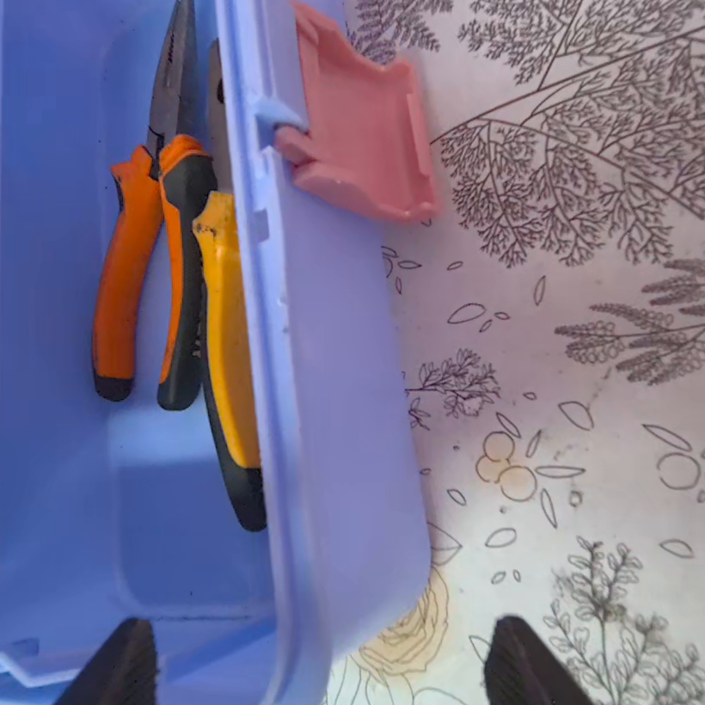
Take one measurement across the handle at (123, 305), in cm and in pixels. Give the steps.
Physical size ≈ 9.4 cm
Edges: (112, 399), (143, 148)
Apparent size = sqrt((143 - 112)^2 + (399 - 148)^2) = 253 px
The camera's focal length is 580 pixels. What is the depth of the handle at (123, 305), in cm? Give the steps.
Distance = focal length * physical size / apparent size = 580 * 9.4 / 253 = 21.5 cm
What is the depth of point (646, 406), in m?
0.138
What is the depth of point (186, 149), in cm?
21.1
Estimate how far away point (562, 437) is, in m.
0.148
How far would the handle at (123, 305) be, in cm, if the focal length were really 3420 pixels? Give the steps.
Distance = focal length * physical size / apparent size = 3420 * 9.4 / 253 = 127.1 cm
